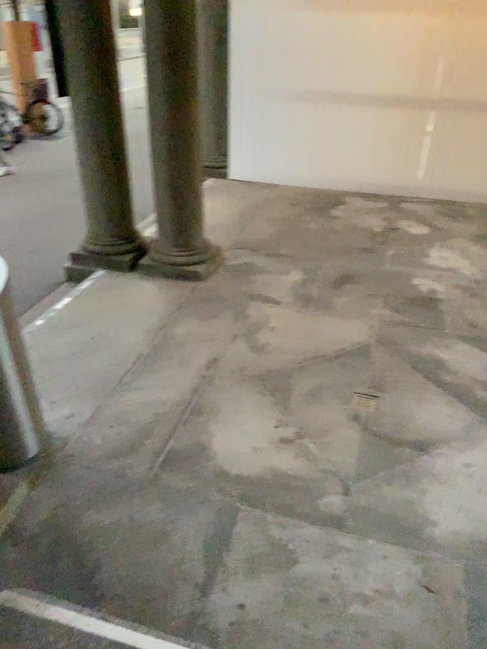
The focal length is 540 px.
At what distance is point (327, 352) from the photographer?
3703mm

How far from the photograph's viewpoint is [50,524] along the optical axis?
245cm

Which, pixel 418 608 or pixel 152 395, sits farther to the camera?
pixel 152 395

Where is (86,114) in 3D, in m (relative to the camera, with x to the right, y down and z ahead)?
(-1.27, -1.65, 4.37)

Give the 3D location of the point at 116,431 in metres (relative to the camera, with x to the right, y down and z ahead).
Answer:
(-0.70, 0.63, 3.00)

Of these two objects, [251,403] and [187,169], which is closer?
[251,403]

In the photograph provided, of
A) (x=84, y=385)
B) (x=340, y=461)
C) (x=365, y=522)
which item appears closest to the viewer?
(x=365, y=522)

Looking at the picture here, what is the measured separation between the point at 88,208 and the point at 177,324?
1497 millimetres

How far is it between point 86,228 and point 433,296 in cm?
303

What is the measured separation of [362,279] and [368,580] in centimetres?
288

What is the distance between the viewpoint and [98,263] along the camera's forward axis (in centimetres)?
482

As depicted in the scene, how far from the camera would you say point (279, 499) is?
261 centimetres

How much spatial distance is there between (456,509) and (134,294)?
2.85 m

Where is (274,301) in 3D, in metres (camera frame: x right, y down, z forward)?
(0.25, -0.13, 4.31)

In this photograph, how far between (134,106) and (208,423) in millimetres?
2617

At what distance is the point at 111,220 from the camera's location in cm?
480

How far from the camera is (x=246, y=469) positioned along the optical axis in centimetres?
277

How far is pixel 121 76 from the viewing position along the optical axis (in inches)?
164

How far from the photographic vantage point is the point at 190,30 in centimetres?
387

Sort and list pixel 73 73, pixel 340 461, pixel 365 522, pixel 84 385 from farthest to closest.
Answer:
pixel 73 73 > pixel 84 385 > pixel 340 461 > pixel 365 522

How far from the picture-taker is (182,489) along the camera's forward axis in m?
2.65

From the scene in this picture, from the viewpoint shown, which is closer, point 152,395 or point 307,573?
point 307,573

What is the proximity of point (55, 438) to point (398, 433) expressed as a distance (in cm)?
189
